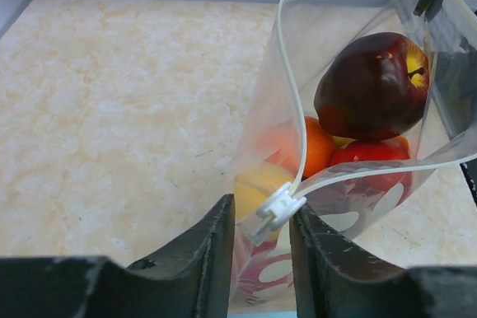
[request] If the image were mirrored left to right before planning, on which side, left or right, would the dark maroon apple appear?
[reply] Left
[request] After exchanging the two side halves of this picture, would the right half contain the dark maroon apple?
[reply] No
